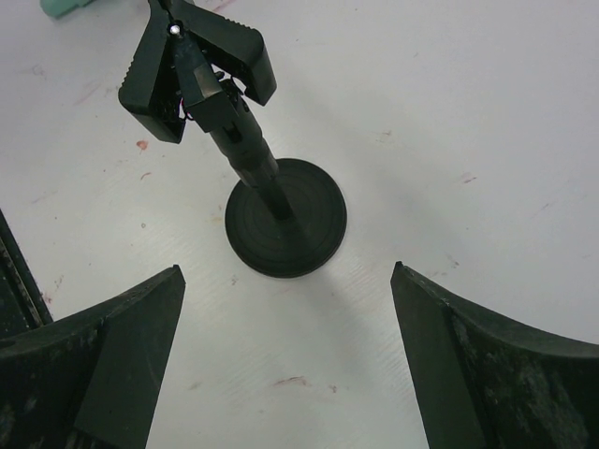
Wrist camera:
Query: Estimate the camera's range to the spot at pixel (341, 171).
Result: 34.4 cm
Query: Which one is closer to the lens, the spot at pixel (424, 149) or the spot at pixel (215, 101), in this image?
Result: the spot at pixel (215, 101)
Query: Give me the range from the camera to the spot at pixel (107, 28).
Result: 41.7 cm
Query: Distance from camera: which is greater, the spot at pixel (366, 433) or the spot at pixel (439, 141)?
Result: the spot at pixel (439, 141)
